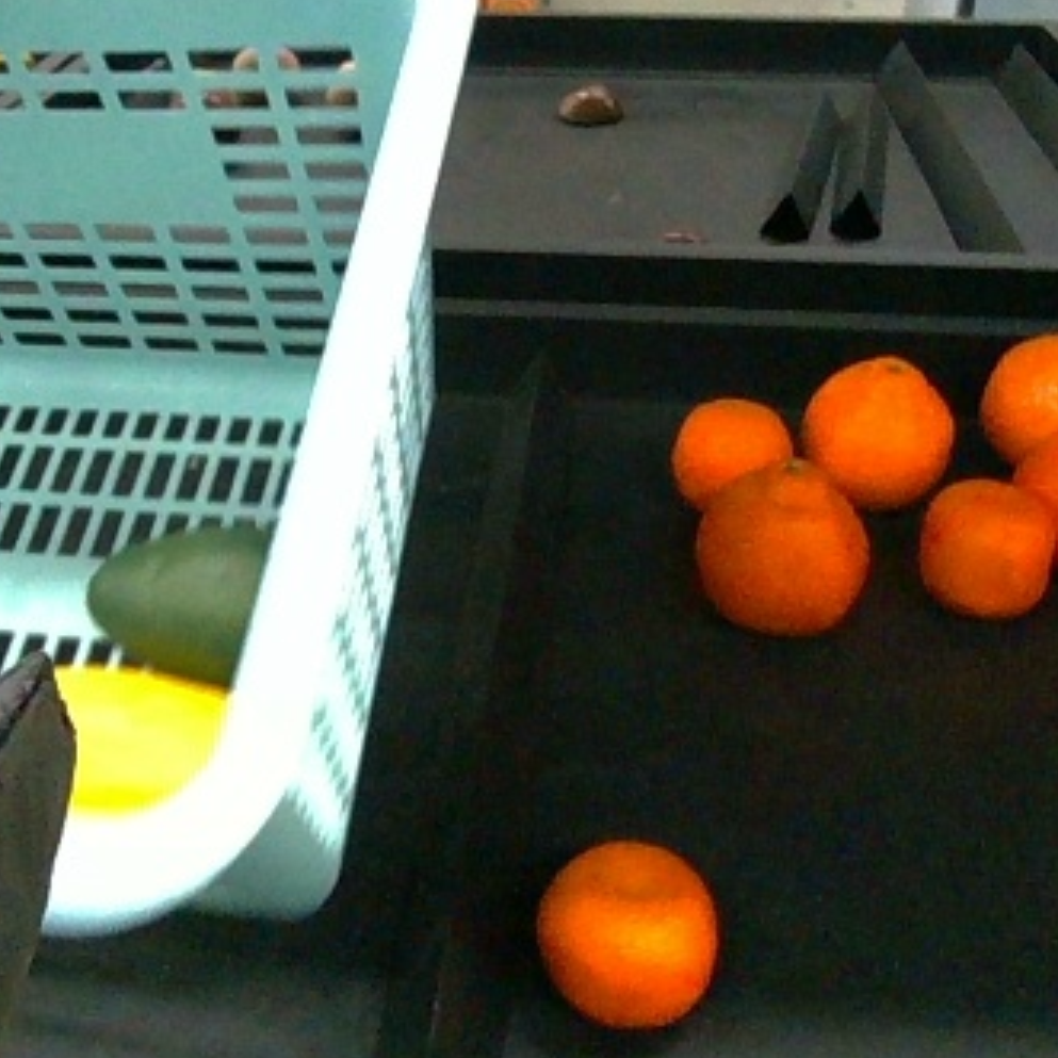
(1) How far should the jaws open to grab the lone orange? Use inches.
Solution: 3.0 inches
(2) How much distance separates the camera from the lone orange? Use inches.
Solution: 20.3 inches
